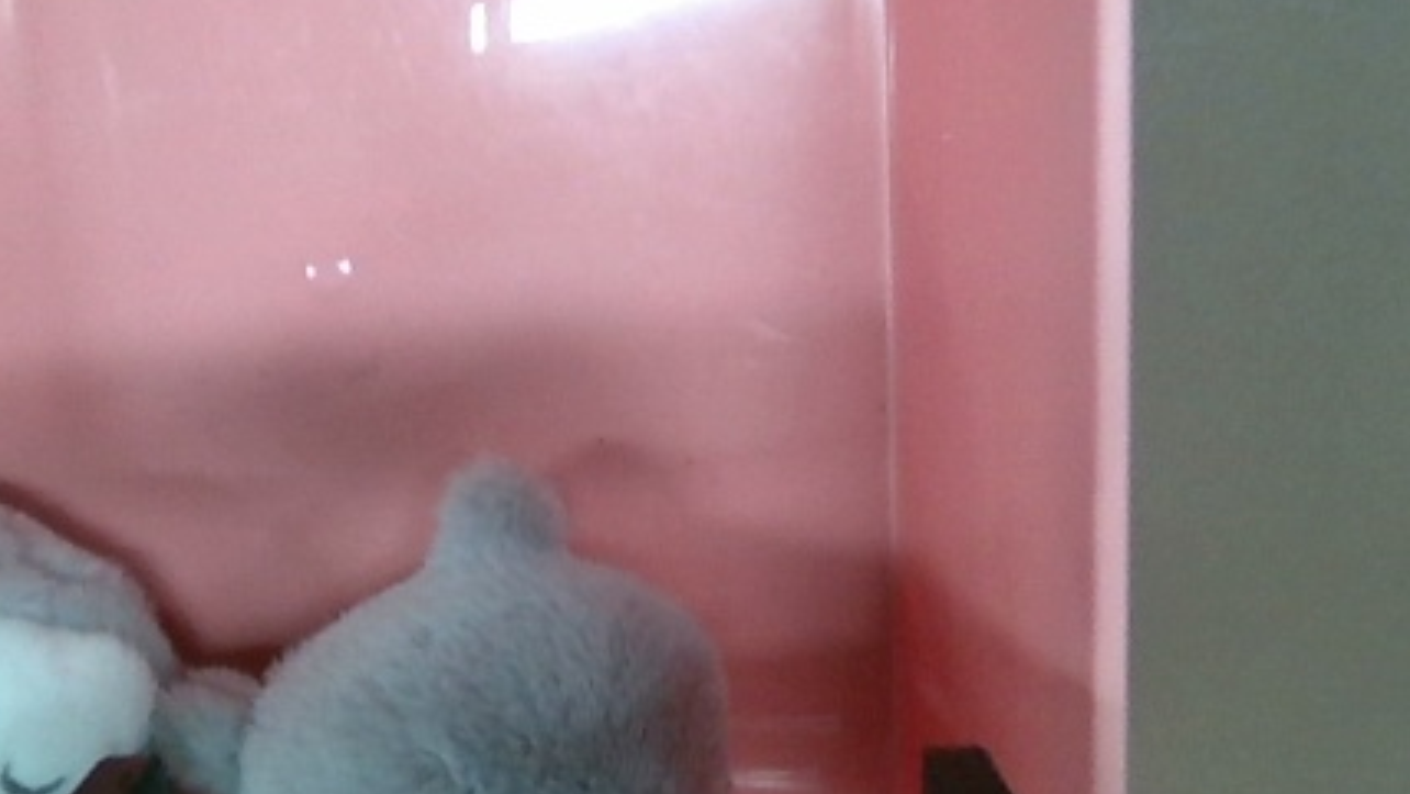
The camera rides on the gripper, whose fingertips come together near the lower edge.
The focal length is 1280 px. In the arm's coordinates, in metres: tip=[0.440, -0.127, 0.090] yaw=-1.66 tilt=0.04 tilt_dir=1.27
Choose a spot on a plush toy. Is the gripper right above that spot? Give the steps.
Plush toy: pixel (479, 775)
Going straight down, the gripper lands at: (566, 674)
Offset right in the image ~ -0.013 m
Offset up in the image ~ -0.012 m
Image right, in the arm's axes = (cos(yaw), sin(yaw)) = (cos(-1.66), sin(-1.66)) = (-0.089, -0.996)
Image up, in the arm's axes = (-sin(yaw), cos(yaw)) = (0.996, -0.089)
Move = offset right * image right + offset up * image up = -0.013 * (-0.089, -0.996) + (-0.012) * (0.996, -0.089) = (-0.011, 0.014) m
New position = tip + move = (0.440, -0.127) + (-0.011, 0.014) = (0.429, -0.113) m
Distance to move = sqrt((-0.011)**2 + 0.014**2) = 0.018 m
Lined up (within 0.02 m)? 0.018 < 0.02, so yes
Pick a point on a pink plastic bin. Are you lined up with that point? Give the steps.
Pink plastic bin: pixel (268, 18)
Going straight down, the gripper lands at: (566, 674)
Offset right in the image ~ -0.059 m
Offset up in the image ~ 0.108 m
Image right, in the arm's axes = (cos(yaw), sin(yaw)) = (cos(-1.66), sin(-1.66)) = (-0.089, -0.996)
Image up, in the arm's axes = (-sin(yaw), cos(yaw)) = (0.996, -0.089)
Move = offset right * image right + offset up * image up = -0.059 * (-0.089, -0.996) + 0.108 * (0.996, -0.089) = (0.113, 0.049) m
New position = tip + move = (0.440, -0.127) + (0.113, 0.049) = (0.553, -0.078) m
Distance to move = sqrt(0.113**2 + 0.049**2) = 0.123 m
Lined up (within 0.02 m)? 0.123 >= 0.02, so no
